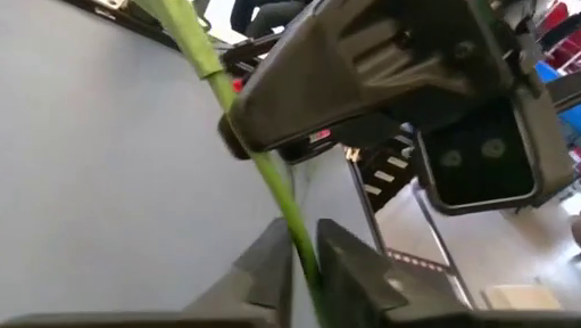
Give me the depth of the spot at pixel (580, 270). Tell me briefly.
Depth: 2993 mm.
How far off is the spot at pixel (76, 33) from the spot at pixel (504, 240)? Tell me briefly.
~2932 mm
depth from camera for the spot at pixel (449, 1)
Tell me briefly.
107 mm from the camera.
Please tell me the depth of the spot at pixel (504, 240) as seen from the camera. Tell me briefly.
2670 mm from the camera.
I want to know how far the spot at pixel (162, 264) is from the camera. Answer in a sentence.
It's roughly 293 mm from the lens.
